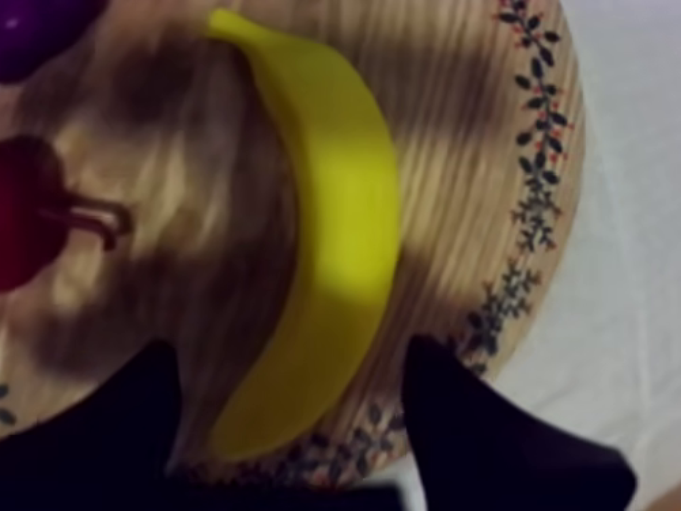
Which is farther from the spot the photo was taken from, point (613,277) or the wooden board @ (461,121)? point (613,277)
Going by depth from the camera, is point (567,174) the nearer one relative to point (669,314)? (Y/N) Y.
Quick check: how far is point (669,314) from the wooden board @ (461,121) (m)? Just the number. 0.155
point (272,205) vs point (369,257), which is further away point (272,205)
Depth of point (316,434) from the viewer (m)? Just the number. 0.184
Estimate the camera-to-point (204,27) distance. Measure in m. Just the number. 0.170
